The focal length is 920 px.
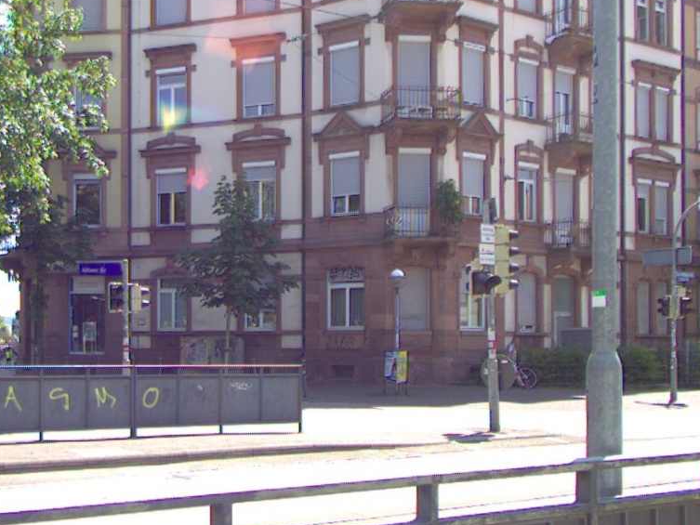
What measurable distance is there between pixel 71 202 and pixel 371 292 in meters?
11.8

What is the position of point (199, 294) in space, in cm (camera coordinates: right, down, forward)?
(-545, 106, 3298)

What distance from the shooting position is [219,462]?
10731 millimetres

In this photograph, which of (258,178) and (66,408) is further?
(258,178)

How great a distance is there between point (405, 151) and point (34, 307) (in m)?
13.3

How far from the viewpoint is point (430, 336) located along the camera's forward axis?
31.4 m

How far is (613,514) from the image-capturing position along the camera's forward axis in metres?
8.23

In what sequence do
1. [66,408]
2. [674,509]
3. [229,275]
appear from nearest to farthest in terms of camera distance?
[674,509]
[66,408]
[229,275]

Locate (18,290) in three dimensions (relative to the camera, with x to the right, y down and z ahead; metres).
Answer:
(-12.84, 0.97, 34.06)

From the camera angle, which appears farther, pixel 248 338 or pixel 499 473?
pixel 248 338

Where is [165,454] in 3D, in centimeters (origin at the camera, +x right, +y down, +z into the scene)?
(-221, 223, 1078)

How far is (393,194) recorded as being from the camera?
3160 centimetres

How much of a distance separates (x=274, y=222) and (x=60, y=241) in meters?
7.63

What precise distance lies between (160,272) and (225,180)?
13.7 feet

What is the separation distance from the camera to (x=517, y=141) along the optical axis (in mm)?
34850

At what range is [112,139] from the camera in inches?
1325

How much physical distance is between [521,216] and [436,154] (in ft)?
14.7

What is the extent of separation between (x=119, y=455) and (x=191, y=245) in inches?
705

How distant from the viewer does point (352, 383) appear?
93.2ft

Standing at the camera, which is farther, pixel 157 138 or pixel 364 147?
pixel 157 138

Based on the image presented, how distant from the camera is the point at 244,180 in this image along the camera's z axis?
94.5 ft

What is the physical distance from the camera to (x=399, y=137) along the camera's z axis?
31.6m

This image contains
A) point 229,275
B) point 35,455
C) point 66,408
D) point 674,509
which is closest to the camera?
point 674,509
